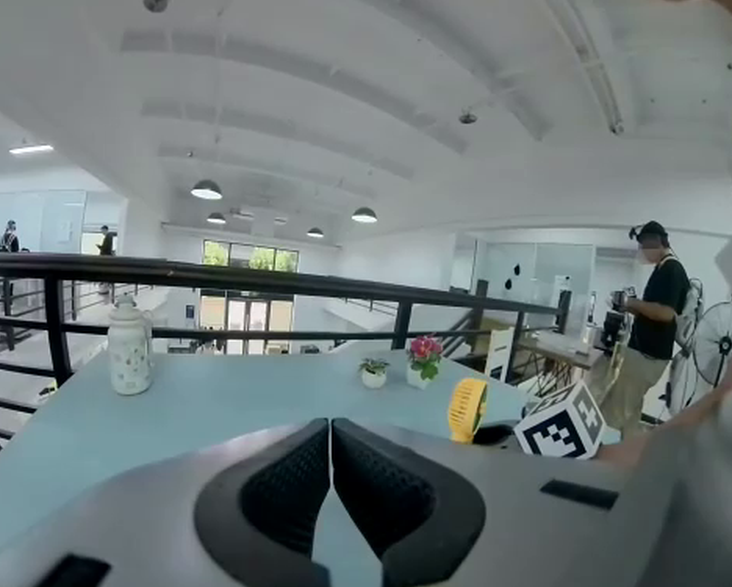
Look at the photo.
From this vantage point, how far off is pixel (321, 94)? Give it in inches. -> Close to 113.1 in.
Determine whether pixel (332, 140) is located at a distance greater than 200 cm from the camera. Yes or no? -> yes
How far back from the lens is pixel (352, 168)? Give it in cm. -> Roughly 493.6 cm.
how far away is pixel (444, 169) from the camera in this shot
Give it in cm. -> Roughly 470.0 cm from the viewpoint.
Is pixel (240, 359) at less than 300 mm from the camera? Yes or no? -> no
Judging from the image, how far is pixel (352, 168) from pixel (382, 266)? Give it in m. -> About 2.484 m apart.
